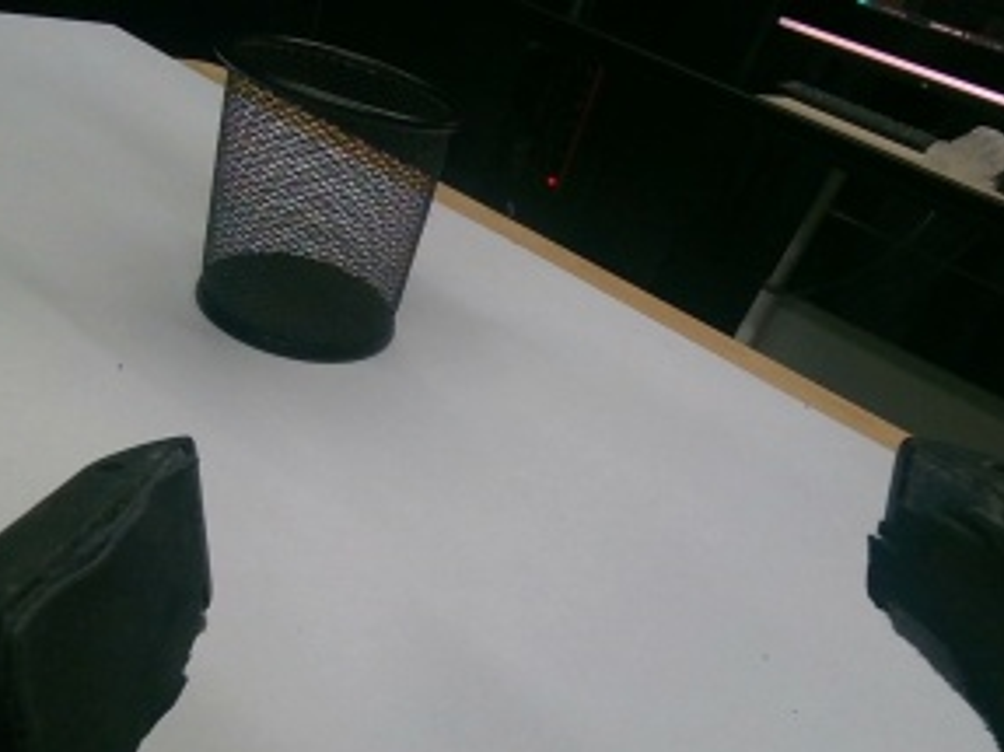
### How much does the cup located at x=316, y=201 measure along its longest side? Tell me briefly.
The overall length of the cup located at x=316, y=201 works out to 127 millimetres.

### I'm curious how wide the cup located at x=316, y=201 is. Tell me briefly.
To grasp the cup located at x=316, y=201, the gripper must open about 77 millimetres.

